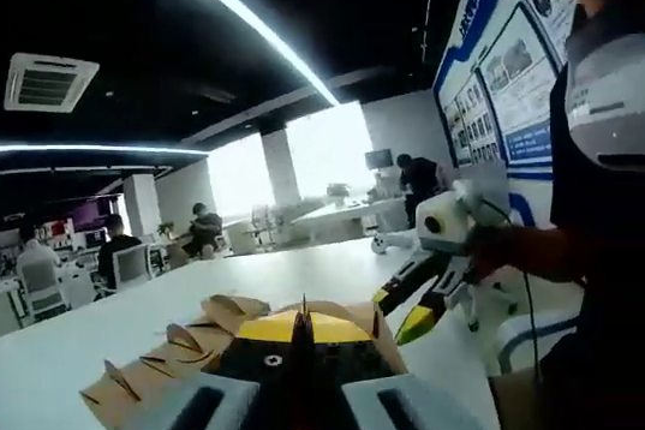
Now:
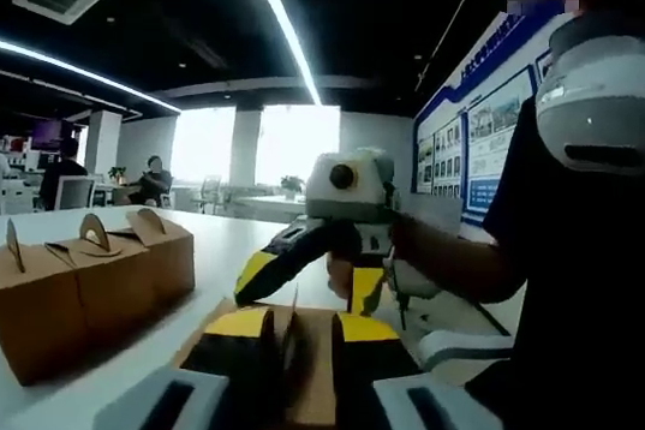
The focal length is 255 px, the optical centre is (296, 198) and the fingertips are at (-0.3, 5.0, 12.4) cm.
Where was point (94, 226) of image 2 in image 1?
[180, 334]
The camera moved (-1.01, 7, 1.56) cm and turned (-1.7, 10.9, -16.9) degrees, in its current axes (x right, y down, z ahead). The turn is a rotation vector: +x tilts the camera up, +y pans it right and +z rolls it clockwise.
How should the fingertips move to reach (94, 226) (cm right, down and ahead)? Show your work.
In image 1: (180, 334)
Lens distortion: too large to triangulate
Depth ≈ 20.0 cm
Right of the camera ≈ -20.9 cm
Down from the camera ≈ 2.9 cm
Offset = (right, down, depth) − fingertips = (-20.9, 2.9, 20.0) − (-0.3, 5.0, 12.4) = (-20.6, -2.1, 7.6) cm
Between the fingers? no
